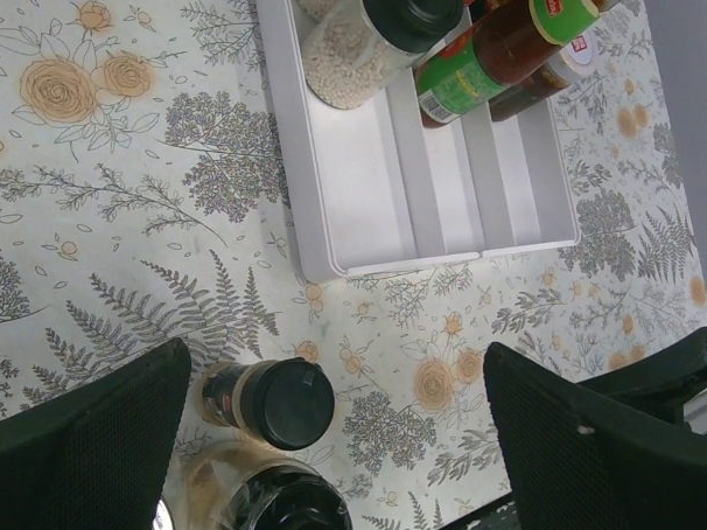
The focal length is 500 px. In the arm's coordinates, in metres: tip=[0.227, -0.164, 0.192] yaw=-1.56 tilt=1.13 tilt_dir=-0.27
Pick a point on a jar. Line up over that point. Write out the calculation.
Jar: at (268, 397)
Where the gripper would land: (185, 363)
Offset right in the picture ≈ 0.012 m
Offset up in the picture ≈ -0.017 m
Picture right, in the arm's axes = (cos(yaw), sin(yaw)) = (cos(-1.56), sin(-1.56)) = (0.011, -1.000)
Picture up, in the arm's axes = (-sin(yaw), cos(yaw)) = (1.000, 0.011)
Move = offset right × picture right + offset up × picture up = 0.012 × (0.011, -1.000) + (-0.017) × (1.000, 0.011) = (-0.017, -0.012) m
Goal = tip + move = (0.227, -0.164) + (-0.017, -0.012) = (0.210, -0.176) m
Distance to move = √((-0.017)² + (-0.012)²) = 0.021 m
Lined up before moving (within 0.02 m)? 0.021 ≥ 0.02, so no
